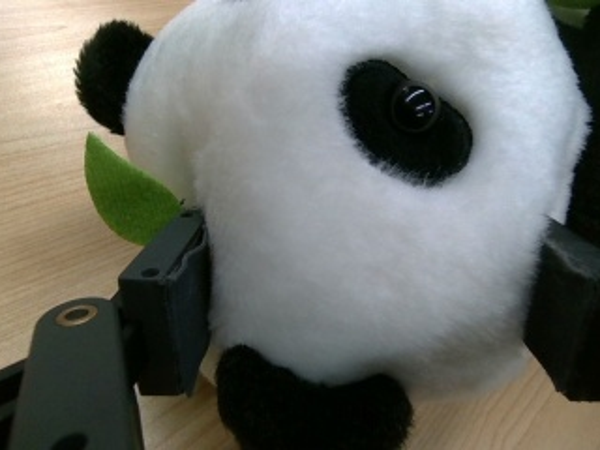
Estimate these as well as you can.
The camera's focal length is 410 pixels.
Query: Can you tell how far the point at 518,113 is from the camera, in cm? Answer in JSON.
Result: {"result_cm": 7.0}
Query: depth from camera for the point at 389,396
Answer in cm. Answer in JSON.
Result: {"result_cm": 7.2}
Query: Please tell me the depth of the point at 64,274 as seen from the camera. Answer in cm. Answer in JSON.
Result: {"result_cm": 13.7}
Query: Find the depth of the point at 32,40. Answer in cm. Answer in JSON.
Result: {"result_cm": 20.1}
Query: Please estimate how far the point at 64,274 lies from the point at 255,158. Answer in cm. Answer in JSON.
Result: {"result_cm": 9.9}
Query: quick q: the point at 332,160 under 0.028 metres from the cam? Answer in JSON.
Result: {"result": false}
